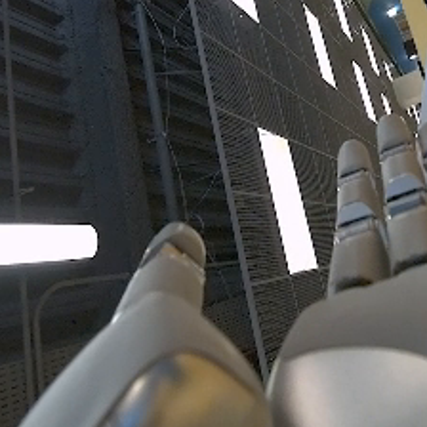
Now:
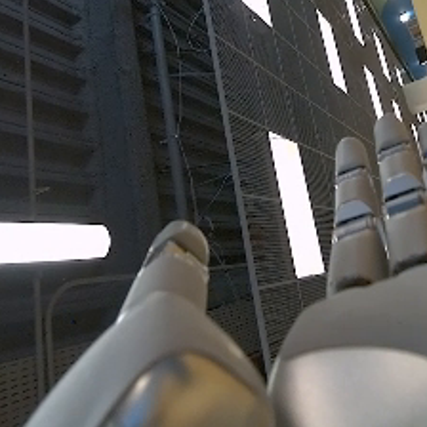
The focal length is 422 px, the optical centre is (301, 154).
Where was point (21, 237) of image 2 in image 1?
[6, 239]
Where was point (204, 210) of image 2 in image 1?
[194, 208]
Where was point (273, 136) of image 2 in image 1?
[262, 132]
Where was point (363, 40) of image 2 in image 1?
[351, 36]
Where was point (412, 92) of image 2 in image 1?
[402, 86]
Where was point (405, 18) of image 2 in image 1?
[392, 12]
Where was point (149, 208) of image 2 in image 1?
[139, 208]
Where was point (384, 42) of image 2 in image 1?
[372, 38]
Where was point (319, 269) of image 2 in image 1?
[312, 265]
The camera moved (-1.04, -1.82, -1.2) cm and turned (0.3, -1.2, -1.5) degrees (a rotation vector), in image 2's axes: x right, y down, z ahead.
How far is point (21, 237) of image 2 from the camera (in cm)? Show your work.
Same point in image 1: (6, 239)
Lens distortion: small, but non-square pixels can throw off triangulation
Depth ≈ 156.6 cm
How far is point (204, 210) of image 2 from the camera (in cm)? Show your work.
Same point in image 1: (194, 208)
Lens distortion: small, but non-square pixels can throw off triangulation
Depth ≈ 296.1 cm
